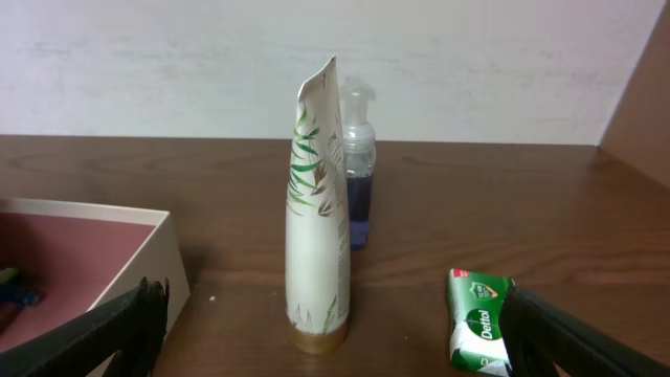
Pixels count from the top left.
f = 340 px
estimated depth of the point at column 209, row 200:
0.435 metres
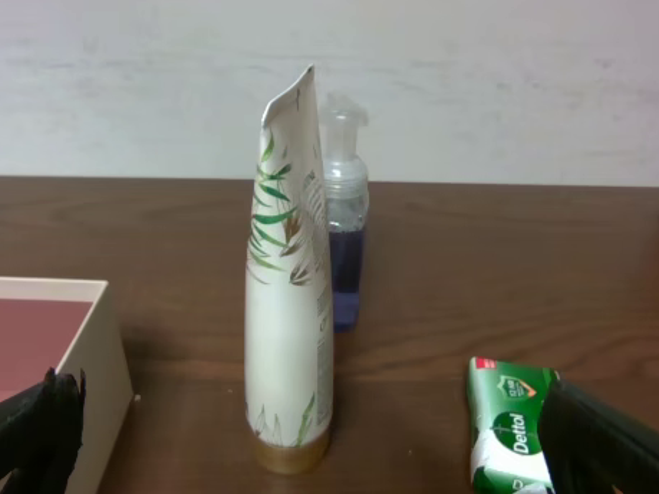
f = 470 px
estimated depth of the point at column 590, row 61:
0.564 metres
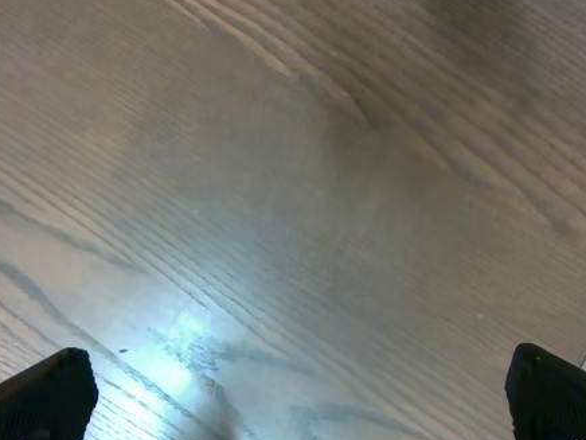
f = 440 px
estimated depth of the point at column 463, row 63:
0.323 metres
